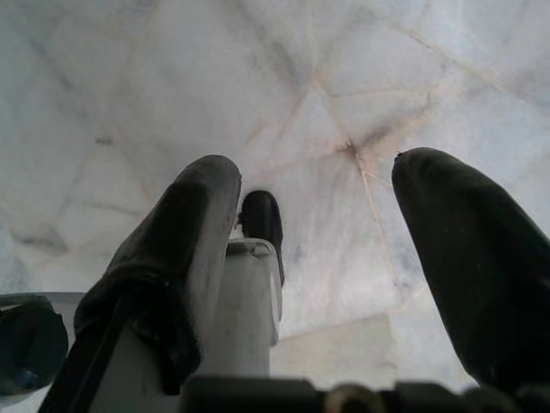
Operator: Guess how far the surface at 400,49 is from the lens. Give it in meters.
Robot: Around 0.594 meters.
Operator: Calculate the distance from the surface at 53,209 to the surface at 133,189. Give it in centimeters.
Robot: Around 16.7 centimeters.
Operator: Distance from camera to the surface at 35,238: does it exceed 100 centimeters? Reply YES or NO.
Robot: NO.
